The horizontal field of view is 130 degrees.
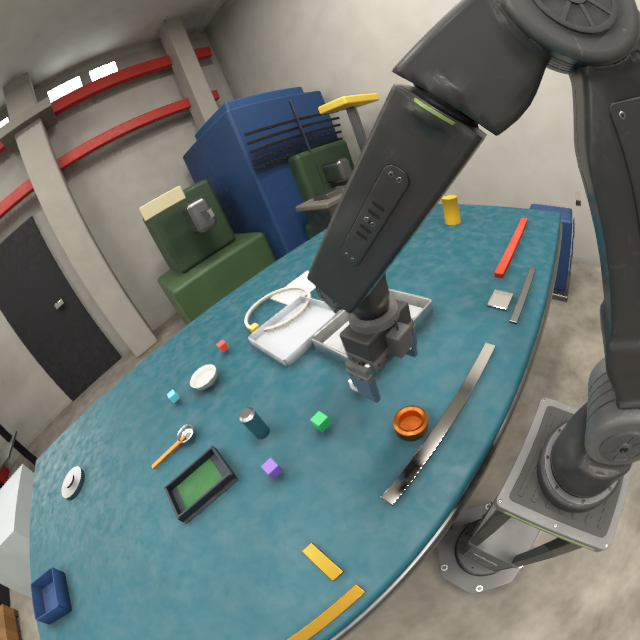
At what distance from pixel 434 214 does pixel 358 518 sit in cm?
140.8

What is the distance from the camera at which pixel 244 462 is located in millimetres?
562

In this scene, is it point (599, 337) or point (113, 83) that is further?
point (113, 83)

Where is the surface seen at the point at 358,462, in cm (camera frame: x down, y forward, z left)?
(27.0, 48.5, -7.3)

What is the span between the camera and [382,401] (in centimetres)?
58.2

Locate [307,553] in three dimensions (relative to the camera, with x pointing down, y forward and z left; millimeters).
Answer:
(390, 359, 21)

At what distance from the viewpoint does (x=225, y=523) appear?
445 mm

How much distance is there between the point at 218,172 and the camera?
8.637ft

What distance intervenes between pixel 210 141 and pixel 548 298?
9.982 feet

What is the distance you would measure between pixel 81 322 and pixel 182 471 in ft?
12.124

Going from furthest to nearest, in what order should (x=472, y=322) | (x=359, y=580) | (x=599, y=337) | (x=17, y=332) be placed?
(x=17, y=332) → (x=599, y=337) → (x=472, y=322) → (x=359, y=580)

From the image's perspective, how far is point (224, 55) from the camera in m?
2.824

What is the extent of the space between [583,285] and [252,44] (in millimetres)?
4644

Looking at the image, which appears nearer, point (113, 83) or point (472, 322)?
point (472, 322)

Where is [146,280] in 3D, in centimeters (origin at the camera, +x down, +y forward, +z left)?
(-55.5, 343.0, 243.7)

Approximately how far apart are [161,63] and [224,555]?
4875 mm

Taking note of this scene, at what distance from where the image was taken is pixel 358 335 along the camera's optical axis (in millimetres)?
359

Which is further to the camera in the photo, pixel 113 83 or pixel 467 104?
pixel 113 83

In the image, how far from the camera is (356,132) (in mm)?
2151

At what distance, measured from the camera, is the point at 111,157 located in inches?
102.45

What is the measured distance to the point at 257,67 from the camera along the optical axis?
270.9 cm

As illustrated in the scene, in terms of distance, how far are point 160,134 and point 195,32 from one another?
207.5 cm

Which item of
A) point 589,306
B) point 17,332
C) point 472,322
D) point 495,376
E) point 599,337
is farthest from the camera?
point 17,332
